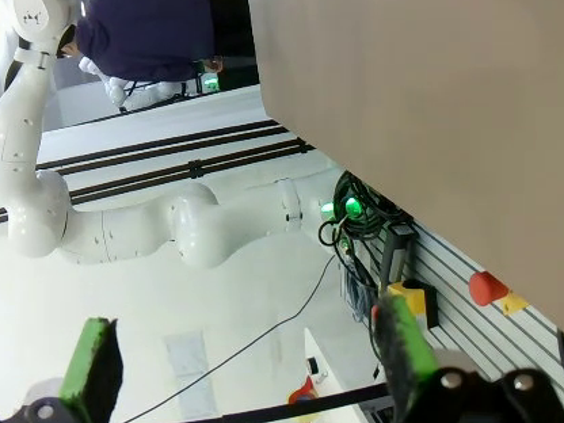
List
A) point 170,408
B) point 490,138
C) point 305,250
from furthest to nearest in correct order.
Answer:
point 170,408 > point 305,250 > point 490,138

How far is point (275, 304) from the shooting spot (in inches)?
90.87

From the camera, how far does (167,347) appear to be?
88.05 inches

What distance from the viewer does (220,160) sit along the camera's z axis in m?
1.652

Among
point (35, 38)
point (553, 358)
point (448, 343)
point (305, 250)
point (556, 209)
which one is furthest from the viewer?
point (305, 250)

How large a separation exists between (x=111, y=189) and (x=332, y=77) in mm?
1209

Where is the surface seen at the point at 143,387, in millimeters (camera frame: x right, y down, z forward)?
(-689, 896, 2296)

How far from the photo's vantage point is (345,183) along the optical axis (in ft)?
3.208

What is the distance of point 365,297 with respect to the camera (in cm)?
109.0

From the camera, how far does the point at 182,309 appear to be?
2.162 metres

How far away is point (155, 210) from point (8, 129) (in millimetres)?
350

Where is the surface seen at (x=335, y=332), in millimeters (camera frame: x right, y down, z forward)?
(144, 323, 1271)

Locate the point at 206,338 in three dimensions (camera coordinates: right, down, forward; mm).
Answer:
(-357, 615, 2289)

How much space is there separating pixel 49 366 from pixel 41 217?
1.479m

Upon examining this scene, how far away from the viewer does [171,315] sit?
2.156 metres

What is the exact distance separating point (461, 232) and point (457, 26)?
190 mm

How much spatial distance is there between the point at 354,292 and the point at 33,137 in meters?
0.784

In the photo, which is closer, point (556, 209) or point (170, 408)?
point (556, 209)

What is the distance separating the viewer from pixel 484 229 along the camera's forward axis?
409 millimetres

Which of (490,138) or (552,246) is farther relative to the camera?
(490,138)

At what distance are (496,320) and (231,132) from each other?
4.073 ft

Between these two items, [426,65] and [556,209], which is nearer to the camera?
[556,209]

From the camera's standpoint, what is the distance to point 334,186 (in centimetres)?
104.6
